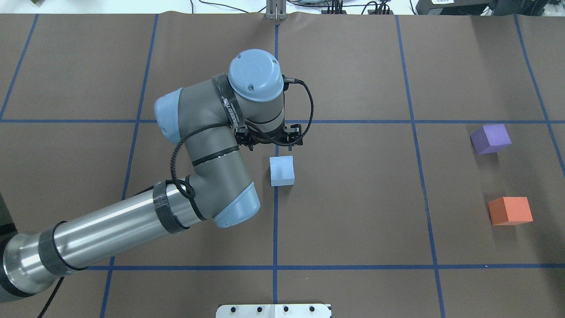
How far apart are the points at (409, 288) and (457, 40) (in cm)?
79.4
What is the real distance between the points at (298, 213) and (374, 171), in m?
0.242
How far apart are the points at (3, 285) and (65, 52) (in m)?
0.810
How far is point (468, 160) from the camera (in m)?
0.860
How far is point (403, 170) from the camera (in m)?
0.852
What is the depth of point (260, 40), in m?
1.007
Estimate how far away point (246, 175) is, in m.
0.467
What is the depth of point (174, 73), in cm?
95.0
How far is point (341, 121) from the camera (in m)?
0.900
